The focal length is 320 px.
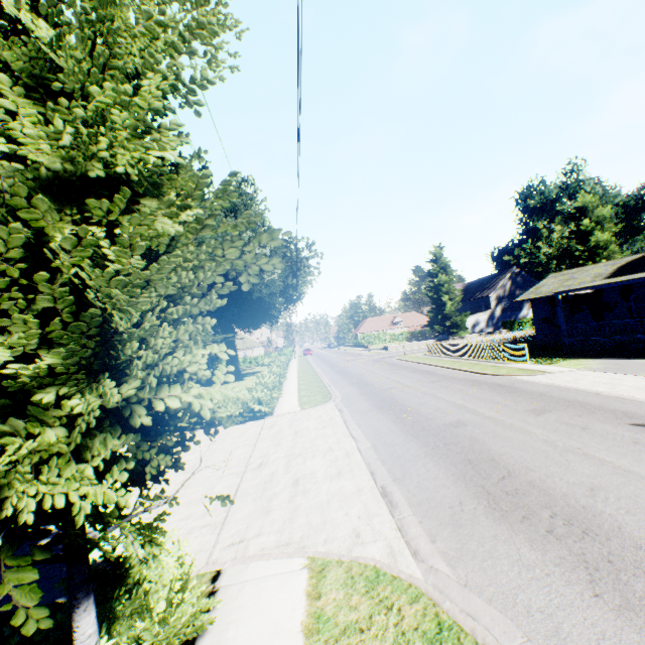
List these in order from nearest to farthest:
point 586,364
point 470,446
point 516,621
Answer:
point 516,621, point 470,446, point 586,364

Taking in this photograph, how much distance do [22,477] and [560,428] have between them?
1101 centimetres

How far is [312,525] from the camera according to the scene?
5734 millimetres

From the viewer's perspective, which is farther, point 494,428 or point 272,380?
point 272,380

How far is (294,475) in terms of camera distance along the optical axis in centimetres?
801

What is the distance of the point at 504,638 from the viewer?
10.9 feet

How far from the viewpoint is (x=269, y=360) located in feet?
179

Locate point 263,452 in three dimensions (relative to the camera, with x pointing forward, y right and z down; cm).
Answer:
(1022, -187, 410)

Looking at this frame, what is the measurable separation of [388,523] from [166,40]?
22.4 feet

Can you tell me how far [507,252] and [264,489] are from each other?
228 ft

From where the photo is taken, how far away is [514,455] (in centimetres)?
759

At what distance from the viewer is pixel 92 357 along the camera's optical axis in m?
2.02

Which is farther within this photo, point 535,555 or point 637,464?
point 637,464

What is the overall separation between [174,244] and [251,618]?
14.5 feet

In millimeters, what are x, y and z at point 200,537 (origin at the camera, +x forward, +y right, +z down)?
(5938, -2254, 3961)

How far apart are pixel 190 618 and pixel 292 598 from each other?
1210 millimetres

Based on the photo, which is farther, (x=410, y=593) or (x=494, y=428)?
(x=494, y=428)

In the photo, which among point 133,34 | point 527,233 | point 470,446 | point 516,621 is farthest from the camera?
point 527,233

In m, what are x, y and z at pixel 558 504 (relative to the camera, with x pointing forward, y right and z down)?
(5.46, 4.00, 3.08)

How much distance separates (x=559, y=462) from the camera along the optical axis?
6.95m

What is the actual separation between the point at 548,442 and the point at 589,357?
16.1 meters

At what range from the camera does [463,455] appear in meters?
7.97

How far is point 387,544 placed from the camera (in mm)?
5020
